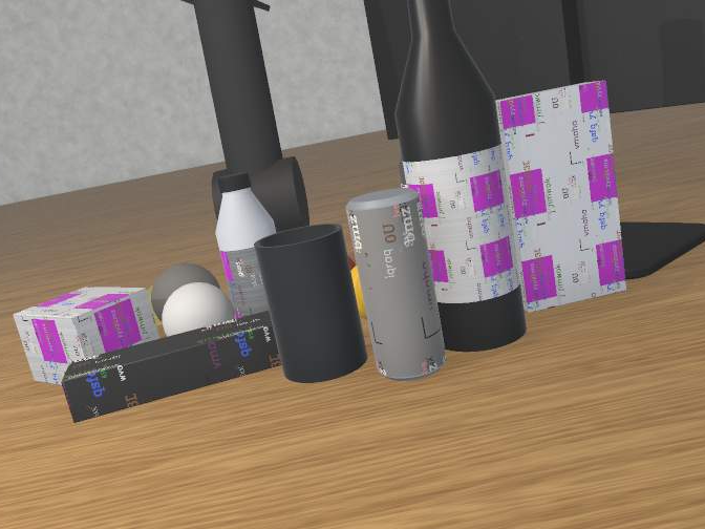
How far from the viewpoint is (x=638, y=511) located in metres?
0.30

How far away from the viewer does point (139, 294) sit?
2.051ft

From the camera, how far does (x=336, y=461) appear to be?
1.290 ft

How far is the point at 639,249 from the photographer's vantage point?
65.2 cm

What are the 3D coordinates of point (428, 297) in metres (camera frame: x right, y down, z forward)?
(0.054, 0.023, 0.473)

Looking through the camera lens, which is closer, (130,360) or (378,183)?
(130,360)

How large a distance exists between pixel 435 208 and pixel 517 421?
16.8 cm

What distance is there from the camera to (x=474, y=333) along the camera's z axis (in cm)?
50.7

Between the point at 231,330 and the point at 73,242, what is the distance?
1216 mm

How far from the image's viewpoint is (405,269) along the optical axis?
0.46 metres

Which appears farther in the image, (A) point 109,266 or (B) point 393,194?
(A) point 109,266

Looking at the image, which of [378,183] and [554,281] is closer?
[554,281]

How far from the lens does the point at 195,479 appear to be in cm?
40.5

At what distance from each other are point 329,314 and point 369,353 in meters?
0.07

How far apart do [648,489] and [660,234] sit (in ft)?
1.44

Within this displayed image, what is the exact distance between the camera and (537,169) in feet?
1.78

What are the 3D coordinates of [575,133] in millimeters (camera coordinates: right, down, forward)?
(181, -106, 540)
